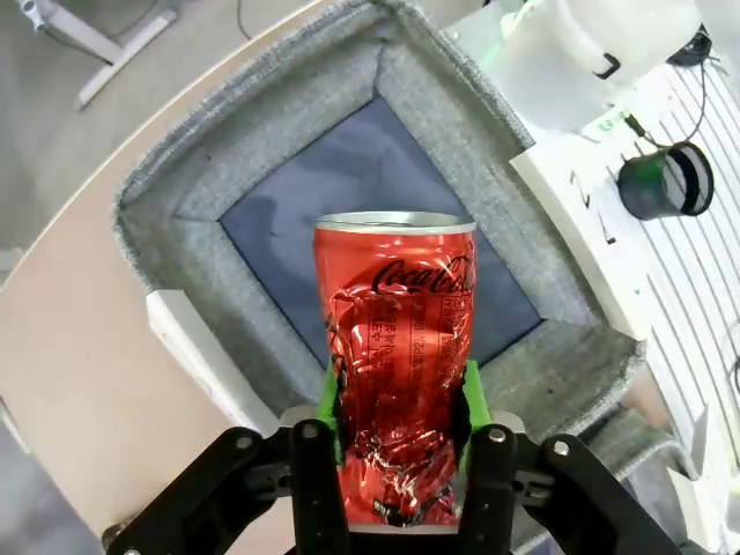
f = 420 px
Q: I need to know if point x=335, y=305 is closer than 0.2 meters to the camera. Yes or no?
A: Yes
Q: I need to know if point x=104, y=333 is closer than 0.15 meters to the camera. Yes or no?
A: No
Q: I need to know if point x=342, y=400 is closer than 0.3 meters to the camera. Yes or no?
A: Yes
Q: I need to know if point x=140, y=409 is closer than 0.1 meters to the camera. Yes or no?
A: No
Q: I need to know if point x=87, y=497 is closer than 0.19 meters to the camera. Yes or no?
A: No
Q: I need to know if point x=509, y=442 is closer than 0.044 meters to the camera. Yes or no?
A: No
